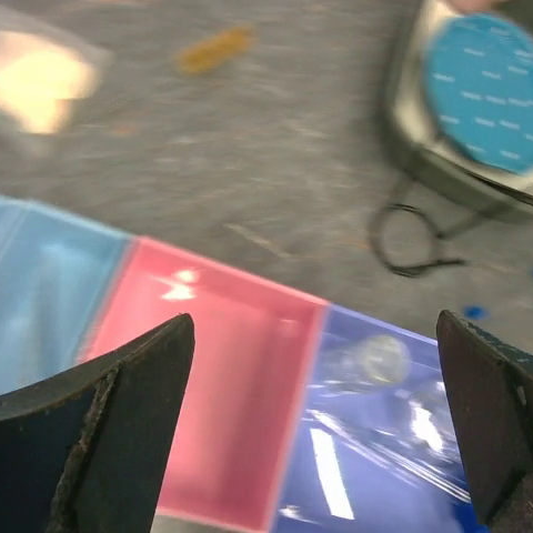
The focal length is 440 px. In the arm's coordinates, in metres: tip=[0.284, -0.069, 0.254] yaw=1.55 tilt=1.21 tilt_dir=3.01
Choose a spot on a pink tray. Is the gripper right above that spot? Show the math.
Pink tray: pixel (258, 327)
Where the gripper would land: (236, 374)
Offset right in the picture ≈ 0.017 m
Offset up in the picture ≈ 0.042 m
Picture right, in the arm's axes = (cos(yaw), sin(yaw)) = (cos(1.55), sin(1.55)) = (0.021, 1.000)
Picture up, in the arm's axes = (-sin(yaw), cos(yaw)) = (-1.000, 0.021)
Move = offset right * picture right + offset up * picture up = 0.017 * (0.021, 1.000) + 0.042 * (-1.000, 0.021) = (-0.042, 0.018) m
New position = tip + move = (0.284, -0.069) + (-0.042, 0.018) = (0.242, -0.051) m
Distance to move = sqrt((-0.042)^2 + 0.018^2) = 0.046 m
Lined up (within 0.02 m)? 0.046 >= 0.02, so no
